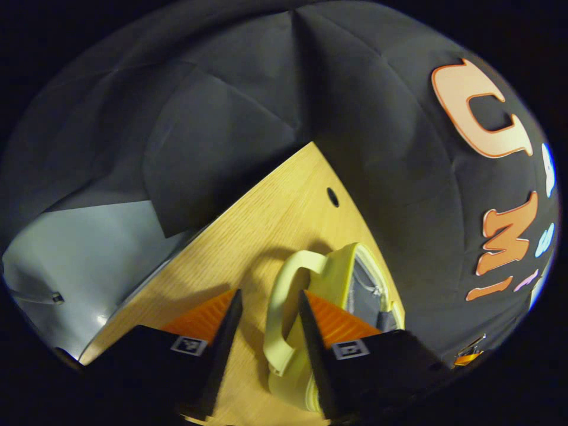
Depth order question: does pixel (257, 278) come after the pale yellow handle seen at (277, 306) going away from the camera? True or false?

true

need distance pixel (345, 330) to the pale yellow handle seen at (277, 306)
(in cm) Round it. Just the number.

7

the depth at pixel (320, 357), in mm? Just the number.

62

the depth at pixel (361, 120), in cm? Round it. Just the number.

40

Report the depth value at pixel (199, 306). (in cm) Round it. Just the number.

10

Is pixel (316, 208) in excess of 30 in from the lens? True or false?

false

